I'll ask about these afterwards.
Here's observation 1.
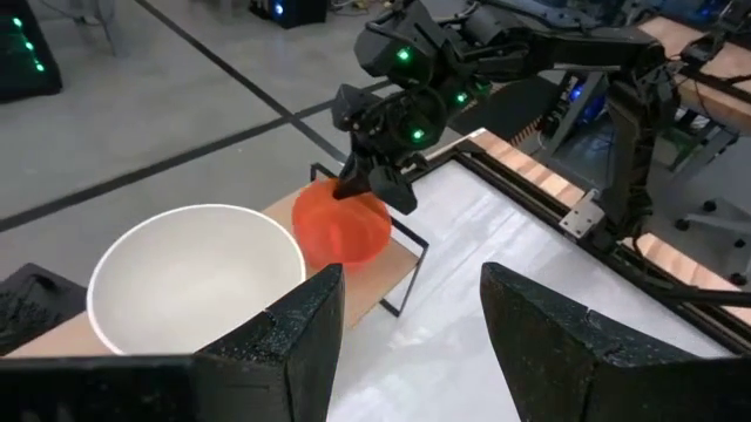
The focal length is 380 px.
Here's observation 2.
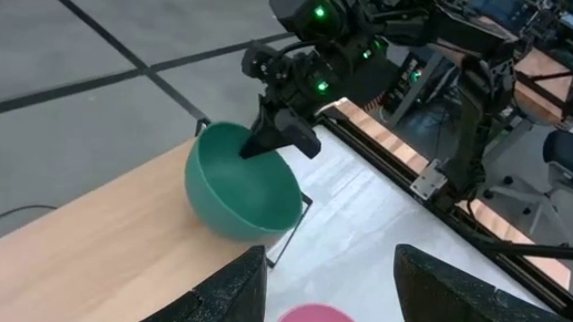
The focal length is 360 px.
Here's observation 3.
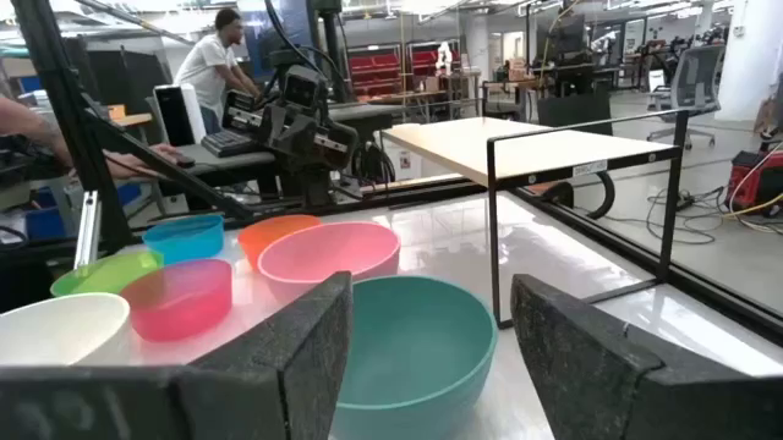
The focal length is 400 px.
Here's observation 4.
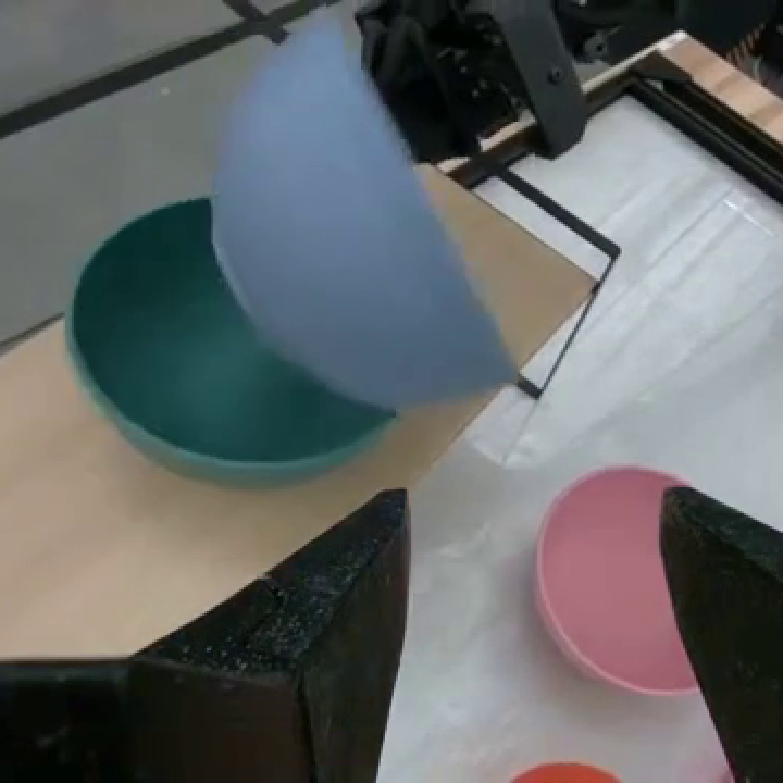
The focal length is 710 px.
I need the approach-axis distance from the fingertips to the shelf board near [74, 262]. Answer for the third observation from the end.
8.1 inches.
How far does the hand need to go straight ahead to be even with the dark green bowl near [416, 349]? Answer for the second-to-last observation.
7.4 inches.
